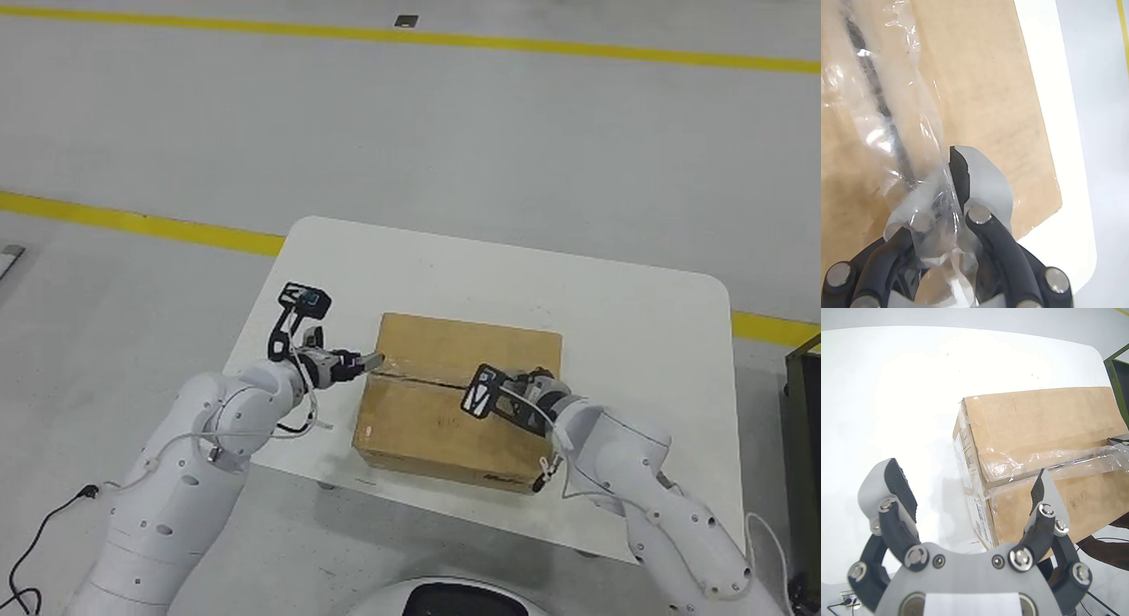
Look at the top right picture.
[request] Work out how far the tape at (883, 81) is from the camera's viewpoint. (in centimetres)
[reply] 11.4 centimetres
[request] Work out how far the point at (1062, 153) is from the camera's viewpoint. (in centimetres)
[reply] 45.7 centimetres
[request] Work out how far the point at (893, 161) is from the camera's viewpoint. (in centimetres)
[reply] 11.6 centimetres
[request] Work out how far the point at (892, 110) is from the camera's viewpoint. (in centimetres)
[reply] 11.6 centimetres
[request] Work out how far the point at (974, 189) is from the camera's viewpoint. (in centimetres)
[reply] 9.6 centimetres
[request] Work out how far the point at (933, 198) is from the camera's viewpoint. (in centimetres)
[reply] 9.8 centimetres
